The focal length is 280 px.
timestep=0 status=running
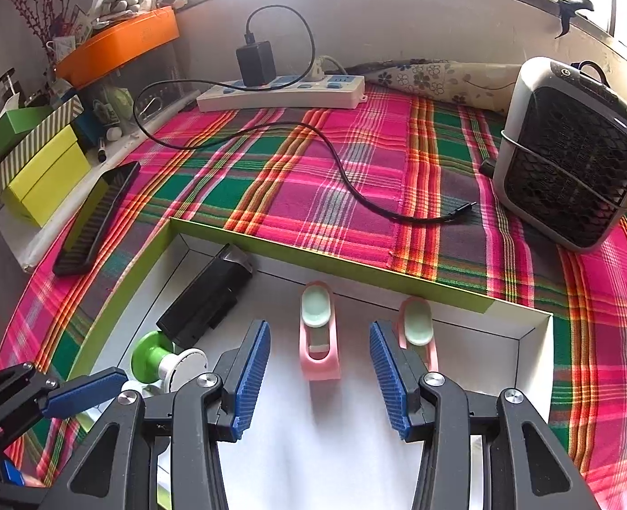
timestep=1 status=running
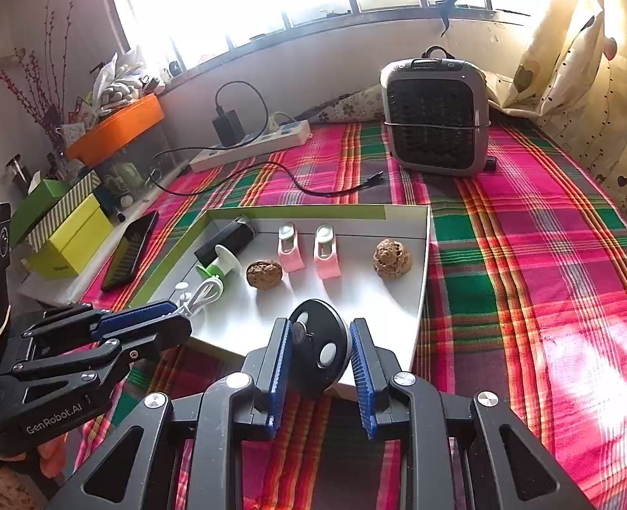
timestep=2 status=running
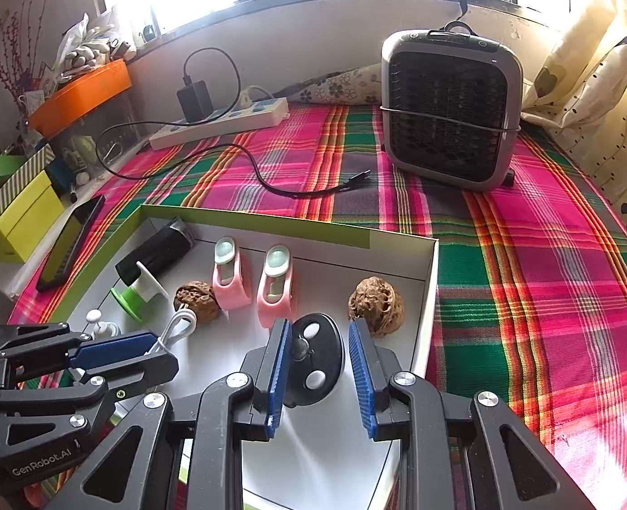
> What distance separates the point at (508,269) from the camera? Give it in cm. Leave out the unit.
15.4
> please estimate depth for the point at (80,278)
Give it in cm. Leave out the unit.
16.2
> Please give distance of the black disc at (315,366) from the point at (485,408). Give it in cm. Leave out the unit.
7.3
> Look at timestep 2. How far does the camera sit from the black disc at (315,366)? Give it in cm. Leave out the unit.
11.3
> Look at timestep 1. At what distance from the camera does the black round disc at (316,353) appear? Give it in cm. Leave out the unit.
10.8
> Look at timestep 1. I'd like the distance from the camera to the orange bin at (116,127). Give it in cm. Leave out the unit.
43.0
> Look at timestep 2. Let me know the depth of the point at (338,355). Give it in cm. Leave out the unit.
11.2
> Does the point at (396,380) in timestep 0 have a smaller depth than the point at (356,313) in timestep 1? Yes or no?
Yes.
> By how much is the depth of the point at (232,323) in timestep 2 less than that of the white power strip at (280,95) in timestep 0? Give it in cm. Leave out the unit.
16.8
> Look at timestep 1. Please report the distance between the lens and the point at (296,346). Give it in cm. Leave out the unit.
11.3
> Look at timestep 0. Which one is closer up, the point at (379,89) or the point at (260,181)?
point at (260,181)
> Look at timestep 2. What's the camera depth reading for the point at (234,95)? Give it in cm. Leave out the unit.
46.5
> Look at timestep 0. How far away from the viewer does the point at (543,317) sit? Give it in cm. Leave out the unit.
10.3
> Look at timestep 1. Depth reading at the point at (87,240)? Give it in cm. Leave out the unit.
42.1
